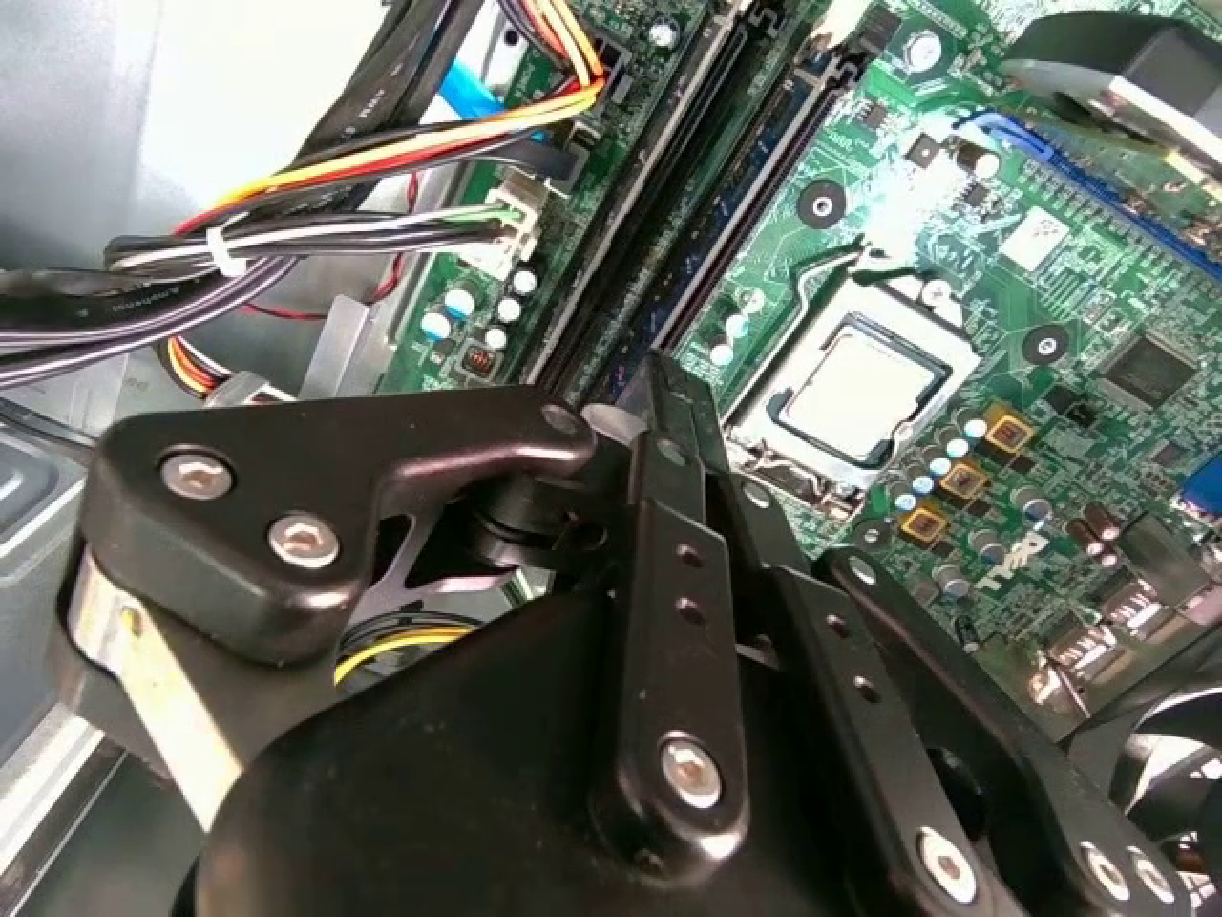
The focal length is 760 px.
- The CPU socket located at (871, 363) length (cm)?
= 7.1
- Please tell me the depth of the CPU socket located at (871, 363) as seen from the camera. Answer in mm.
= 204
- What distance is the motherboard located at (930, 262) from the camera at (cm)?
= 19.5
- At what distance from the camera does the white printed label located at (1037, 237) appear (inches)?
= 7.4
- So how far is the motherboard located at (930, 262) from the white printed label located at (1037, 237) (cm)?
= 2.6
